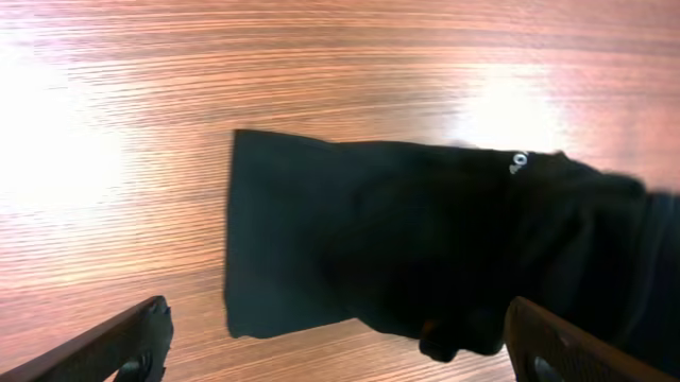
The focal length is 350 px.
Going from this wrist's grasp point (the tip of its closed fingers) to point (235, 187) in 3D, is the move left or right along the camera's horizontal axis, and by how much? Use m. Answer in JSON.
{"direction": "left", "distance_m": 0.074}

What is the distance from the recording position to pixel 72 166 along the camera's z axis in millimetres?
212

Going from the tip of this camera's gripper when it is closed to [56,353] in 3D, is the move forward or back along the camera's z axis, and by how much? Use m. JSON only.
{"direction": "back", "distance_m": 0.033}

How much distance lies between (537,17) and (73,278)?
406 mm

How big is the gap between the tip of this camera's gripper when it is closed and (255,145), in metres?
0.171

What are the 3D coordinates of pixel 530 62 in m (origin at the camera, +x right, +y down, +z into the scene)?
(0.165, -0.113, 0.298)

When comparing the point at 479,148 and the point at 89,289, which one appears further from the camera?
the point at 479,148

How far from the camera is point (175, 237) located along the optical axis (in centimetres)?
23.7

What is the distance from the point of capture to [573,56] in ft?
1.018

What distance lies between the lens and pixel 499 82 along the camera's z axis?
292 mm

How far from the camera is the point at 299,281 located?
0.267m

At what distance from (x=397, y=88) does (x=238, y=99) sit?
4.70 inches

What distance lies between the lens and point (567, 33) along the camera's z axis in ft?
0.999

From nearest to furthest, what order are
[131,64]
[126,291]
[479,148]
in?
[131,64], [126,291], [479,148]

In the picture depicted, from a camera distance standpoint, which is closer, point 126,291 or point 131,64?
point 131,64

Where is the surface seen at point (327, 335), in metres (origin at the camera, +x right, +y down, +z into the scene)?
(-0.011, 0.119, 0.284)

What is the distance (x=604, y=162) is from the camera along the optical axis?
343 millimetres

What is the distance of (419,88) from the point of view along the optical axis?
27.1 centimetres

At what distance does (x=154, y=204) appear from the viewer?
230mm

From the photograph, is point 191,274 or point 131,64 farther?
point 191,274

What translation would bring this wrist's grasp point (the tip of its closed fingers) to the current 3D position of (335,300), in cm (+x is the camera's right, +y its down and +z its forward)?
(-0.4, 5.4, 18.3)

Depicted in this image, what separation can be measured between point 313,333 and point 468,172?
180 millimetres

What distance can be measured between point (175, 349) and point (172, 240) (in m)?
0.083

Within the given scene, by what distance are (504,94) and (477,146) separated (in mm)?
50

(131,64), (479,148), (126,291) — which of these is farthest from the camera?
(479,148)

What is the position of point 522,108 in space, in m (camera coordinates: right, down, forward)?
(0.160, -0.074, 0.304)

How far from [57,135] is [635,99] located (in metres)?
0.490
